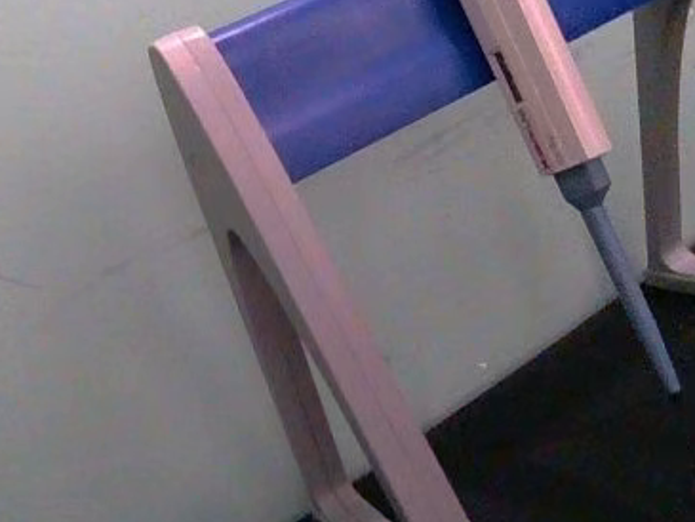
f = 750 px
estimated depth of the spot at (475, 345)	46.4 centimetres
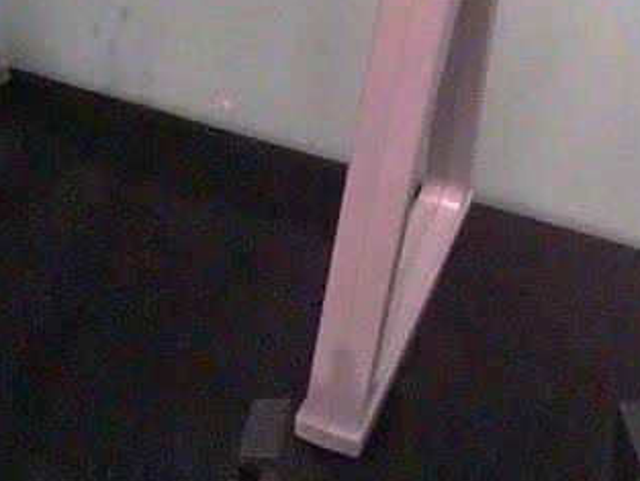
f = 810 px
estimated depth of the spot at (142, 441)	30.4 centimetres
